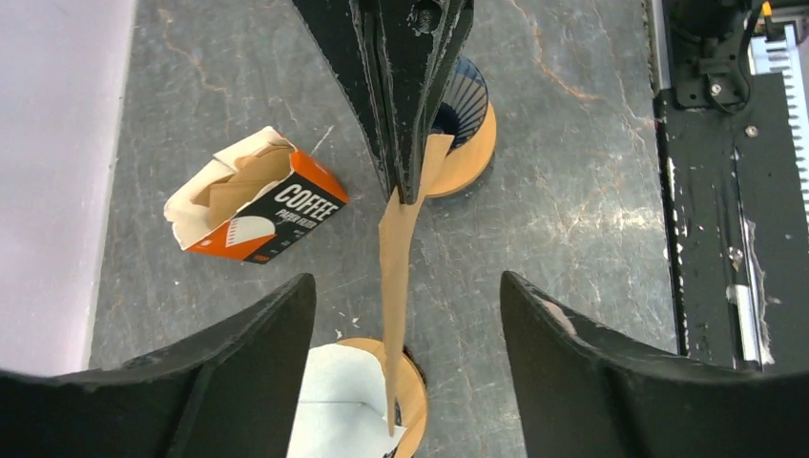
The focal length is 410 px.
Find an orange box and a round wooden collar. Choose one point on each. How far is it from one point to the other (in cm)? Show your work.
Orange box: at (262, 195), depth ~ 37.5 cm
Round wooden collar: at (467, 161), depth ~ 36.3 cm
Difference in the image plane ~ 18.7 cm
Depth difference = 37.5 - 36.3 = 1.2 cm
Total distance = sqrt(difference in the image plane**2 + depth difference**2) = sqrt(18.7**2 + 1.2**2) = 18.7 cm
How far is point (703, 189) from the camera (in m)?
0.415
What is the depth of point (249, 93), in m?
0.556
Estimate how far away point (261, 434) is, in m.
0.096
